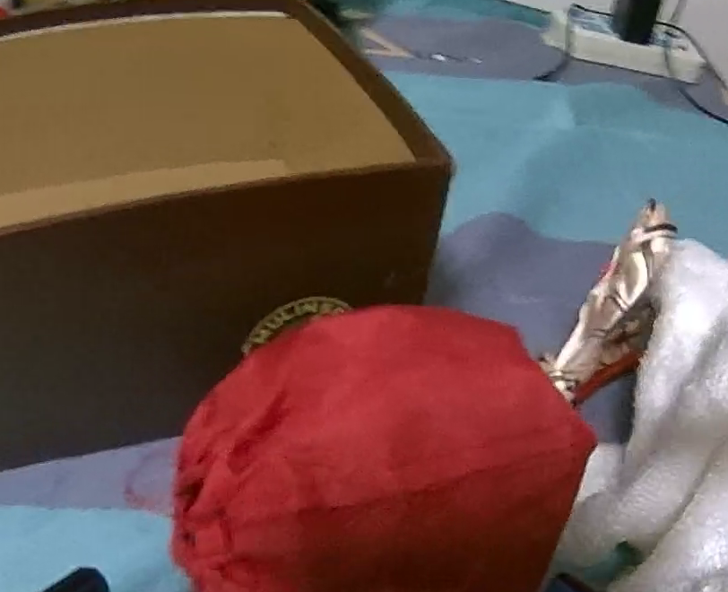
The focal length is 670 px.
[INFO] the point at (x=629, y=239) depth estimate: 26.4 centimetres
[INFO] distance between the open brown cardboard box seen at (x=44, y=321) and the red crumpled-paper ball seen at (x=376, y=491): 10.5 centimetres
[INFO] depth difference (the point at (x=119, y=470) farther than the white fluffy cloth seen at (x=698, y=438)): 4.1 centimetres
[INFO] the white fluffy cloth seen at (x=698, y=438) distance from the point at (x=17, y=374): 20.9 centimetres
